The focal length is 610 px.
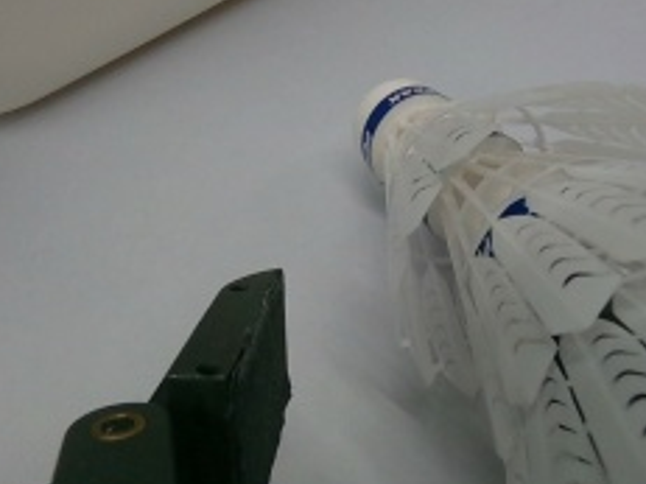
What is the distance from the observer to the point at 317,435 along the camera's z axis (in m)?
0.12

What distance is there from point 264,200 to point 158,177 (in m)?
0.03

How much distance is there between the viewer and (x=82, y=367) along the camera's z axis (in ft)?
0.46

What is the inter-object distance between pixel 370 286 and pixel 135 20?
0.435 feet

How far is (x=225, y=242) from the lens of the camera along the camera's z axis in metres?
0.16

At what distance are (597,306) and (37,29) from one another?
0.609ft

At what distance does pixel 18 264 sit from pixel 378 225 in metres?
0.09

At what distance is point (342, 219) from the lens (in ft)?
0.52

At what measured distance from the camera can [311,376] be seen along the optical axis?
12.9 cm

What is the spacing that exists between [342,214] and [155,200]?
5.3 centimetres

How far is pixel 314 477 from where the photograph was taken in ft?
0.37

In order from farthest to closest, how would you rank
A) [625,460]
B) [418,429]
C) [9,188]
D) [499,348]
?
[9,188] → [418,429] → [499,348] → [625,460]

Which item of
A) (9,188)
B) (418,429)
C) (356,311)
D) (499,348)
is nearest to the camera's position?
(499,348)

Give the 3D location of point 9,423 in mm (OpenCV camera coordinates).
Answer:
(-67, 39, 132)

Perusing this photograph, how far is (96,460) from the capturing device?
0.06 meters

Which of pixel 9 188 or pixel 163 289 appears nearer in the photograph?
pixel 163 289

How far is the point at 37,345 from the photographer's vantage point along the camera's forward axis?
5.72 inches

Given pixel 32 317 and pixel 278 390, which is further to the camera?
pixel 32 317

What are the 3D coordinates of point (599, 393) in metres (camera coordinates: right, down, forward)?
(0.030, 0.016, 0.063)

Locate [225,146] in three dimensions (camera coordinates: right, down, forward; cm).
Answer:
(-2.9, -2.8, 18.4)

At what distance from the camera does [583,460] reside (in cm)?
6.3

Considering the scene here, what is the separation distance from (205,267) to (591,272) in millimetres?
102

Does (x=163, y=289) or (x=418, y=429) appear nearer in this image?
(x=418, y=429)
